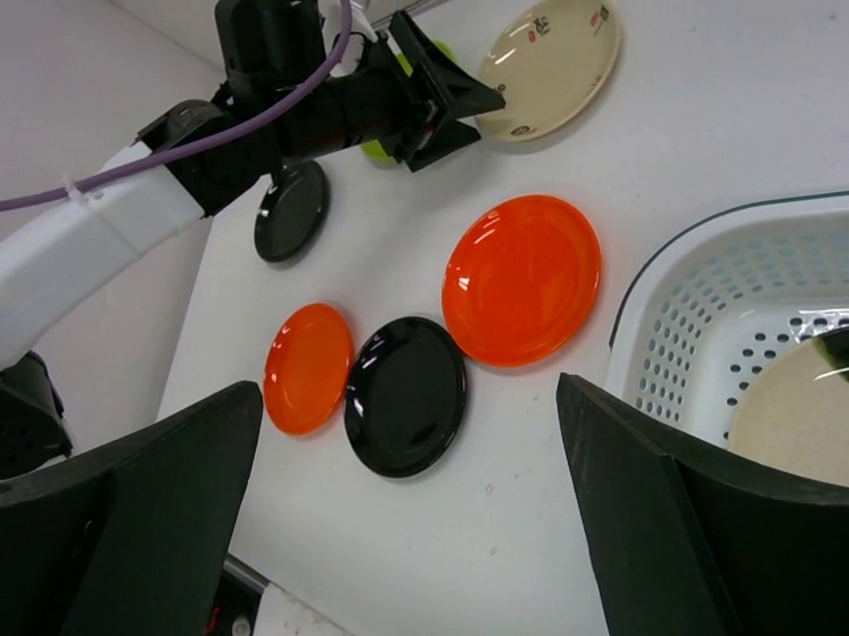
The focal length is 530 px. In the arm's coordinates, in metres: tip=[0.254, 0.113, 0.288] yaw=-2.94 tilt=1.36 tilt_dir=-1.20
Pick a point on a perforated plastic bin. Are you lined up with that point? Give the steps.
Perforated plastic bin: at (752, 281)
Going straight down, the gripper lands at: (677, 480)
Gap right in the picture ≈ 0.074 m
Gap up in the picture ≈ 0.103 m
Picture right, in the arm's axes = (cos(yaw), sin(yaw)) = (cos(-2.94), sin(-2.94)) = (-0.980, -0.200)
Picture up, in the arm's axes = (-sin(yaw), cos(yaw)) = (0.200, -0.980)
Move = gap right × picture right + gap up × picture up = 0.074 × (-0.980, -0.200) + 0.103 × (0.200, -0.980) = (-0.052, -0.116) m
Target = tip + move = (0.254, 0.113) + (-0.052, -0.116) = (0.202, -0.003) m
Length of the move = √((-0.052)² + (-0.116)²) = 0.127 m
Lined up (within 0.02 m)? 0.127 ≥ 0.02, so no
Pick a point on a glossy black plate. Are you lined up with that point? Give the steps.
Glossy black plate: at (405, 396)
Going straight down, the gripper lands at: (677, 480)
Gap right in the picture ≈ -0.222 m
Gap up in the picture ≈ 0.095 m
Picture right, in the arm's axes = (cos(yaw), sin(yaw)) = (cos(-2.94), sin(-2.94)) = (-0.980, -0.200)
Picture up, in the arm's axes = (-sin(yaw), cos(yaw)) = (0.200, -0.980)
Move = gap right × picture right + gap up × picture up = -0.222 × (-0.980, -0.200) + 0.095 × (0.200, -0.980) = (0.237, -0.049) m
Target = tip + move = (0.254, 0.113) + (0.237, -0.049) = (0.491, 0.064) m
Length of the move = √(0.237² + (-0.049)²) = 0.242 m
Lined up (within 0.02 m)? 0.242 ≥ 0.02, so no
